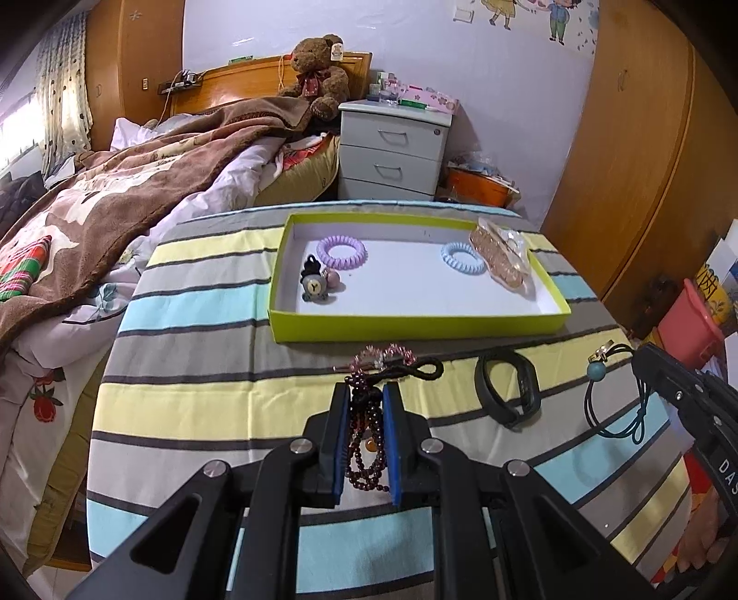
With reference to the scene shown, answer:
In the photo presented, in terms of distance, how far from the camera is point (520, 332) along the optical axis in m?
0.234

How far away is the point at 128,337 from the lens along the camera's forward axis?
0.196 meters

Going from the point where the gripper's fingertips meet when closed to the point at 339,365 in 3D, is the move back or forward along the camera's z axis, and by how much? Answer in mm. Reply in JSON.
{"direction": "forward", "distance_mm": 76}

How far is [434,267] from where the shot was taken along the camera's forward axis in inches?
11.60

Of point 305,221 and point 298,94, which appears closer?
point 305,221

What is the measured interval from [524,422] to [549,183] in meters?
1.472

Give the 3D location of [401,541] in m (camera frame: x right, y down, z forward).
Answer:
(0.021, 0.131, 0.127)

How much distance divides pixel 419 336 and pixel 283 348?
106 mm

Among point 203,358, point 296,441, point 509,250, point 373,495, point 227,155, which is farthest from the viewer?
point 227,155

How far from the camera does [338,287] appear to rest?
0.258 m

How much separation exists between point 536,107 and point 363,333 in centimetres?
145.9

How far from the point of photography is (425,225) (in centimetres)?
31.3

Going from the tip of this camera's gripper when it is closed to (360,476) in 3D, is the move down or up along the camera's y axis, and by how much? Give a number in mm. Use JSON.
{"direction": "down", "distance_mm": 29}

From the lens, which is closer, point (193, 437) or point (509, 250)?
point (193, 437)

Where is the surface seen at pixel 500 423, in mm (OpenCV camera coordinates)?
(100, 79, 183)

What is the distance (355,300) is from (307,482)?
7.52 inches

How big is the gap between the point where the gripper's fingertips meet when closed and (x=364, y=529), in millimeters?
88

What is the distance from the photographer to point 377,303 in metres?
0.250

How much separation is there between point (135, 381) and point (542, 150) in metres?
1.621

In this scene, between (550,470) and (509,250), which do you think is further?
(509,250)

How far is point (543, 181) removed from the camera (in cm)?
112.6

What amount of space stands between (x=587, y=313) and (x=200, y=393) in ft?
1.367

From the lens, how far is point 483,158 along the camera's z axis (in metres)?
1.118

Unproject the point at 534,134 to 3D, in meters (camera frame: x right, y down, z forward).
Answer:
(0.823, -0.891, 0.980)

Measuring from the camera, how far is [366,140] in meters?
0.882

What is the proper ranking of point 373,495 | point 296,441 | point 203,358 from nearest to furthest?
point 296,441 < point 373,495 < point 203,358

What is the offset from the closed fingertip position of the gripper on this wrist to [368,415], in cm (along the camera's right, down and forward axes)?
(0.2, 0.7, -1.6)
